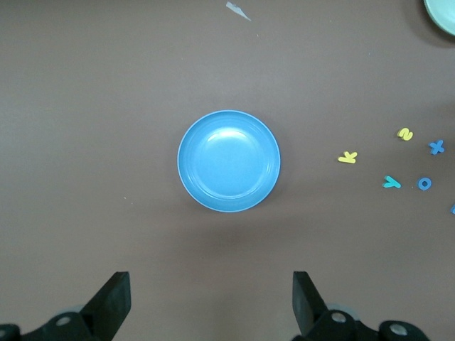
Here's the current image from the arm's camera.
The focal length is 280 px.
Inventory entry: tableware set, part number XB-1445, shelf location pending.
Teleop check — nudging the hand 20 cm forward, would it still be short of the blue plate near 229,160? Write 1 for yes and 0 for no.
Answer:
1
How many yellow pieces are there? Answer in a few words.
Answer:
Two yellow pieces
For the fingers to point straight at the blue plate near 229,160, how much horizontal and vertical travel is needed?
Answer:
0.9 cm right and 5.3 cm up
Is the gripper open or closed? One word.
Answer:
Open
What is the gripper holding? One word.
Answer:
Nothing
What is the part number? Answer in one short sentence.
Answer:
The part number is XB-1445.
